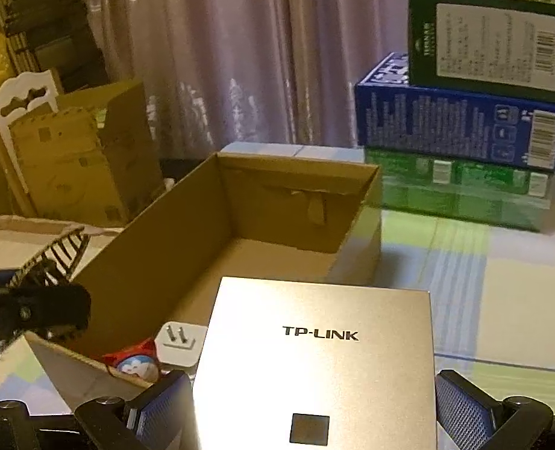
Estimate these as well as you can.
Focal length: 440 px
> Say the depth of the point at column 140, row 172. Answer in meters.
1.393 m from the camera.
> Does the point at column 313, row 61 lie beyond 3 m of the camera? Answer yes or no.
No.
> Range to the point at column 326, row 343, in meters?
It's roughly 0.145 m from the lens.
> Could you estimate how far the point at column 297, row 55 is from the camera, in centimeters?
Roughly 154.4 cm from the viewpoint.
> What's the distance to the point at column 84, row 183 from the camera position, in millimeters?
The point at column 84, row 183 sits about 1282 mm away.
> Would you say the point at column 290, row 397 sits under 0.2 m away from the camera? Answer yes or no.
Yes.
